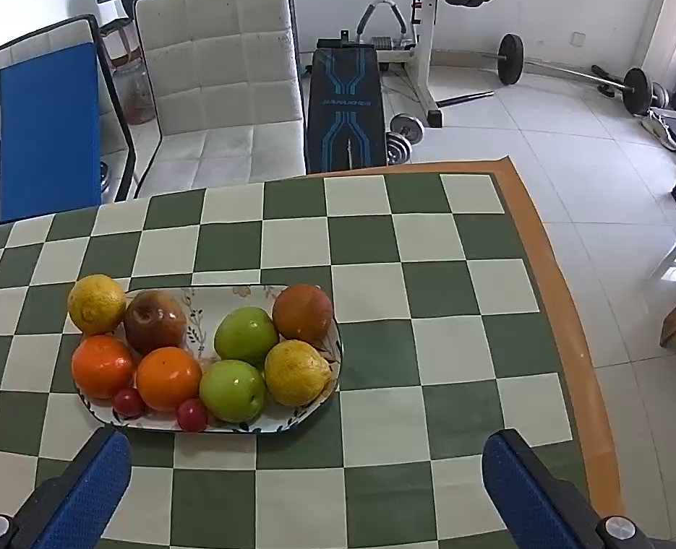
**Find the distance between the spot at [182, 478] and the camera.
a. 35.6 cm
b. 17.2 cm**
a

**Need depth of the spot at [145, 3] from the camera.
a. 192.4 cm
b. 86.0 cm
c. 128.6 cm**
b

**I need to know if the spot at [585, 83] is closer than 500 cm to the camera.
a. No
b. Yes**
b

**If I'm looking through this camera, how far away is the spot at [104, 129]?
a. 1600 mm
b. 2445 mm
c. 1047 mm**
c

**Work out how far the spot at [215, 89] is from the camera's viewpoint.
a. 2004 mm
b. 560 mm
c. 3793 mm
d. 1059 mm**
d

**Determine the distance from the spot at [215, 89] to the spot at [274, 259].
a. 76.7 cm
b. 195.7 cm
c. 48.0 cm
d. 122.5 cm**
a

